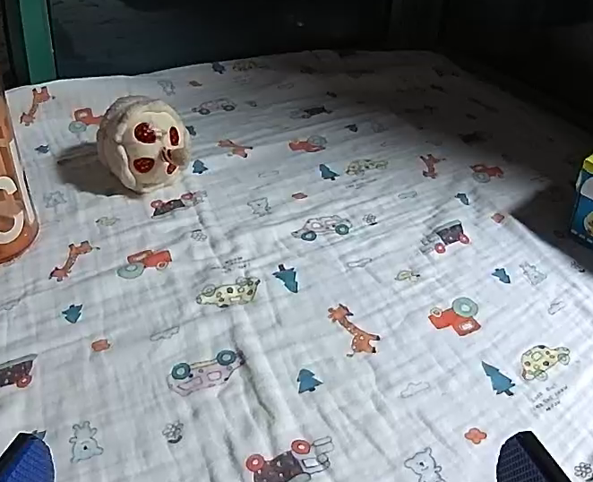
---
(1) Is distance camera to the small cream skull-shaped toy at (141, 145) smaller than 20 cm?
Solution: no
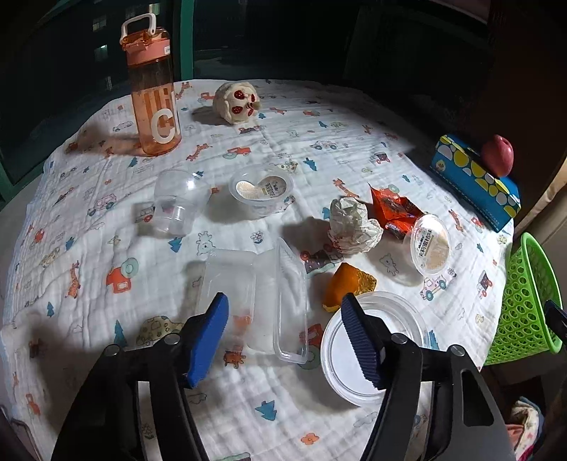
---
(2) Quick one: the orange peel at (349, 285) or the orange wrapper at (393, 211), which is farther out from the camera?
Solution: the orange wrapper
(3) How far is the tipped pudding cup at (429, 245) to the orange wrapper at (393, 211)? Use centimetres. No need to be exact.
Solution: 6 cm
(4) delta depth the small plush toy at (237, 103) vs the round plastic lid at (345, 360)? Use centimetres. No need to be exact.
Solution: 18 cm
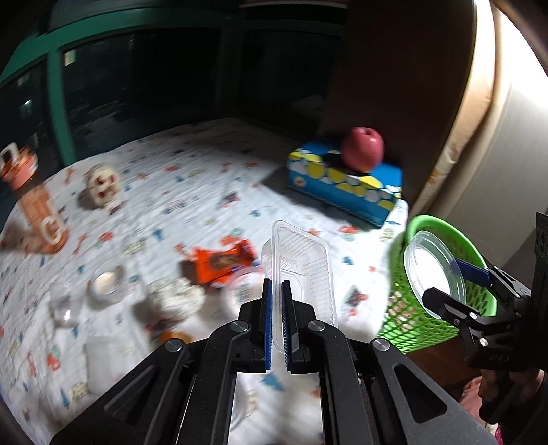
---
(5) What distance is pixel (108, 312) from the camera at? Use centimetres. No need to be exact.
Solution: 21 cm
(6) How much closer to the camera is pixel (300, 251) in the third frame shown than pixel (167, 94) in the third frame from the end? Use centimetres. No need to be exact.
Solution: 51 cm
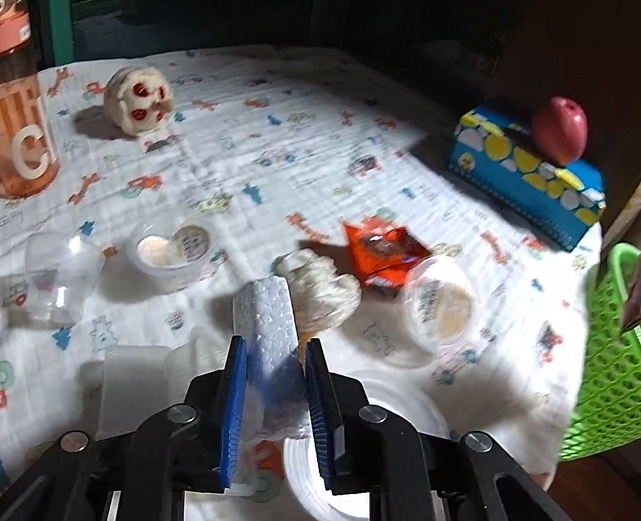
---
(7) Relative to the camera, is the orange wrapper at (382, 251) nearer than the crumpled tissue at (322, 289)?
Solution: no
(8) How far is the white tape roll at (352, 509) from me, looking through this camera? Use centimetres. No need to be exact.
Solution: 16 cm
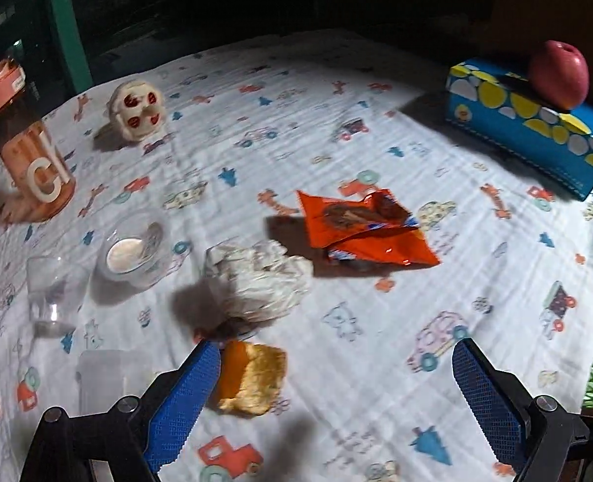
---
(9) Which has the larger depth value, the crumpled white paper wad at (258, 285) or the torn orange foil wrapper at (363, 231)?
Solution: the torn orange foil wrapper
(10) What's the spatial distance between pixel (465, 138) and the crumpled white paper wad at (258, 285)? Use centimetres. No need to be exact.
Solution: 32 cm
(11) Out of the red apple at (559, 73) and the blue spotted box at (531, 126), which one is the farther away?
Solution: the blue spotted box
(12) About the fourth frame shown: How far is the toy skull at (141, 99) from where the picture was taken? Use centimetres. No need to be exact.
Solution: 33 cm
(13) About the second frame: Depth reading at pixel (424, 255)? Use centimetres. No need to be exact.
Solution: 21 cm
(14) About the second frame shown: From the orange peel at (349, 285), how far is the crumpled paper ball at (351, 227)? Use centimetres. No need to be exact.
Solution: 5 cm
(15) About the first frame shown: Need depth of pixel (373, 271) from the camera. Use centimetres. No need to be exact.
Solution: 43 cm
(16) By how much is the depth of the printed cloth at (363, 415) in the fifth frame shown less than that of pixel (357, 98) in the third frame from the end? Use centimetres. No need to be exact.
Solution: 24 cm
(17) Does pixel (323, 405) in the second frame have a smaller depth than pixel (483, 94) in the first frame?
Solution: yes
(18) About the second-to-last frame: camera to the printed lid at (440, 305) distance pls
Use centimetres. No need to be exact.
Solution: 25 cm
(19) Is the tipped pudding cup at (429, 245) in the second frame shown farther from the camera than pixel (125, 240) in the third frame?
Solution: no
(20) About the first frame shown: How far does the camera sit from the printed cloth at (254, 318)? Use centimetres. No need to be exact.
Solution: 39 cm
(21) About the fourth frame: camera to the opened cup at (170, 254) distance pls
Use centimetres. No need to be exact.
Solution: 25 cm
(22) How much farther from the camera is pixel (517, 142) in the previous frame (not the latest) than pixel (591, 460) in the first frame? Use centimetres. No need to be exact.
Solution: 9 cm
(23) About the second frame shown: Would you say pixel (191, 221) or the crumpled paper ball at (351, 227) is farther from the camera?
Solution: pixel (191, 221)
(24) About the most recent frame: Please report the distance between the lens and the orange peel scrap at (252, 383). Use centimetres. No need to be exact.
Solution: 16 cm
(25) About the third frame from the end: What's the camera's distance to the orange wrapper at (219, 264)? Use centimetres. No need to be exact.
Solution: 27 cm
